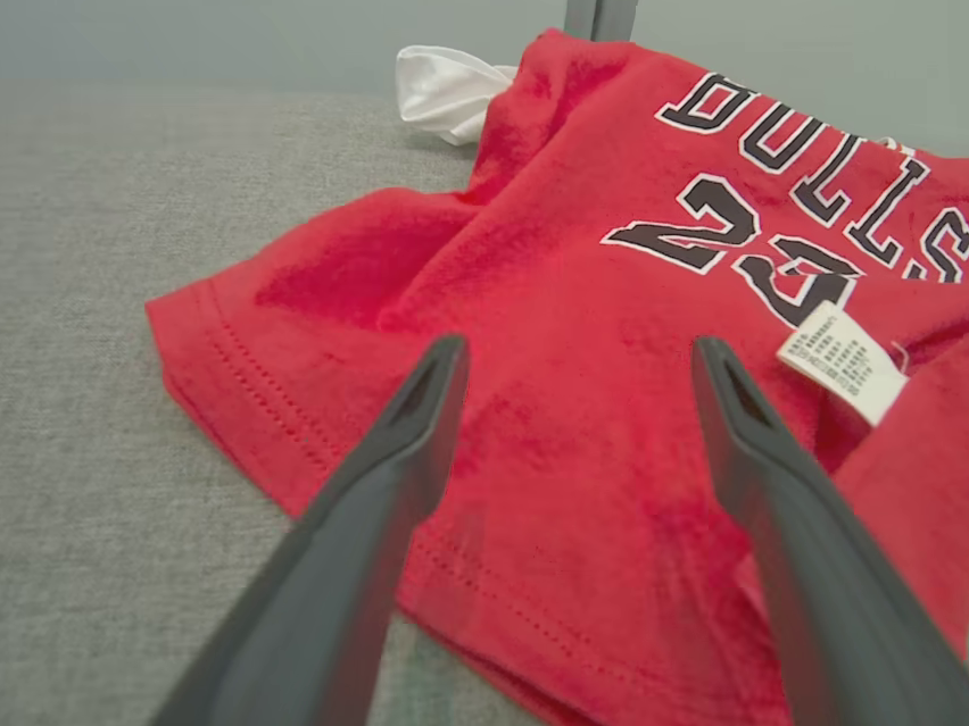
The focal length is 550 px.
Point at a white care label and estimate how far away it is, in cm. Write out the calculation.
Position in the image: (828, 351)
Edge pixels: (800, 327), (897, 395)
Span in pixels = √((897 − 800)² + (395 − 327)²) = 118 px
Actual span ≈ 3.2 cm
Depth = focal length × actual span / span in pixels = 550 × 3.2 / 118 = 14.9 cm
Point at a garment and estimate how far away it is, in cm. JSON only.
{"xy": [671, 209], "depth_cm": 23.2}
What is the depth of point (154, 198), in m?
0.212
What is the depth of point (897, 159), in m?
0.269
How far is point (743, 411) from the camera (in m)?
0.088
